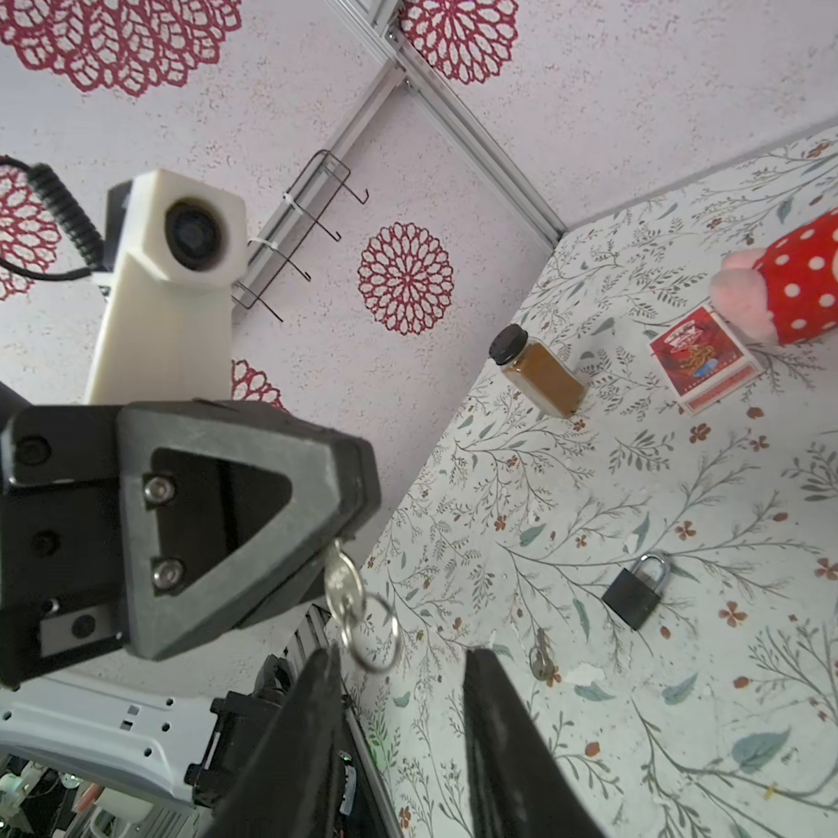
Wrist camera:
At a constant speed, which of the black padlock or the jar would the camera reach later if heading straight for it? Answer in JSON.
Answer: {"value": "the jar"}
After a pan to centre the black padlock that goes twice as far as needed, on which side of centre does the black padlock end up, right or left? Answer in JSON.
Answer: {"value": "left"}
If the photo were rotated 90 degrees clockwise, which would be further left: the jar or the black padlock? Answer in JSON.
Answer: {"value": "the black padlock"}
